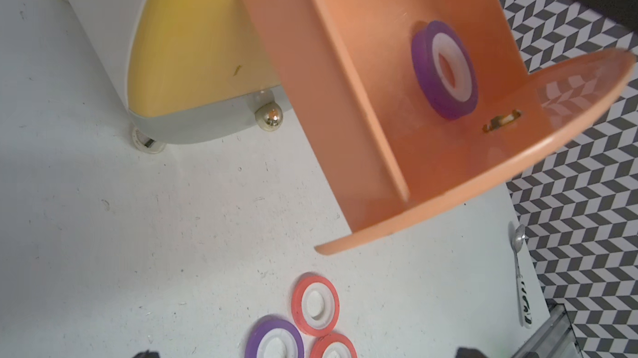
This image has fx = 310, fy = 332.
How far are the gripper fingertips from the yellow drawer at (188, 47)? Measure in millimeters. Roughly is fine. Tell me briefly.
Estimated at 110 mm.
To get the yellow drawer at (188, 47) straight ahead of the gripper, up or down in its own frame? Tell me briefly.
Move the gripper up.
